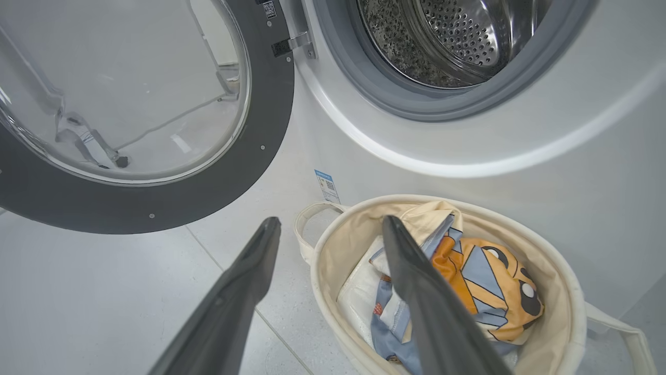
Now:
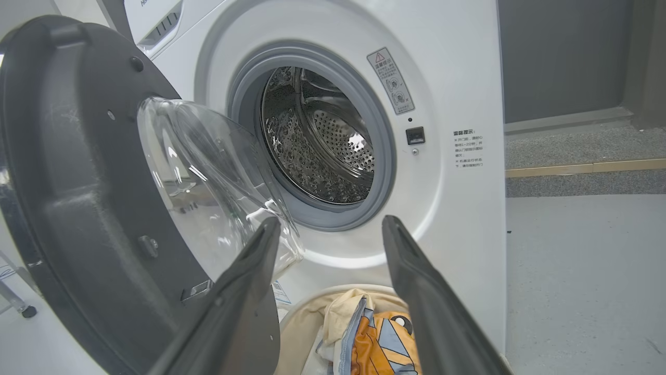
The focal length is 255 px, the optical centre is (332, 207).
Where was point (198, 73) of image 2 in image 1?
out of view
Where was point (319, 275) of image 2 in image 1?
[388, 178]
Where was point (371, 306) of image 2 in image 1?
[460, 227]
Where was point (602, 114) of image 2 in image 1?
out of view
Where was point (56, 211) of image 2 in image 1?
out of view
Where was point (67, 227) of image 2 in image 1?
out of view
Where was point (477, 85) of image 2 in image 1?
out of view
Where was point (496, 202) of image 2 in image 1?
out of view
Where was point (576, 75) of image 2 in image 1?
out of view
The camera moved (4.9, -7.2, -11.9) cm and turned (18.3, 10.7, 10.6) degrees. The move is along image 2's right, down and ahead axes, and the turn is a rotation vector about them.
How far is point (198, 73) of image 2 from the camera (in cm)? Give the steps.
Same point in image 1: out of view, so can't triangulate
Estimated depth ≈ 48.3 cm
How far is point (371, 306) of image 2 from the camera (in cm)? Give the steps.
Same point in image 1: (460, 227)
Lens distortion: small
Corrected for the turn = (460, 227) rotated by (-18.3, -10.7, -10.6) degrees = (420, 289)
Shift in x = 420 − 371 = 49 px
Pixels from centre = 420 − 332 = 88 px
Depth = (focal length × move right − pixels from centre × move ahead) / shift = (255 × 4.9 − 88 × (-11.9)) / 49 = (1249.5 − (-1047.2)) / 49 = 2296.7 / 49 = 46.9 cm
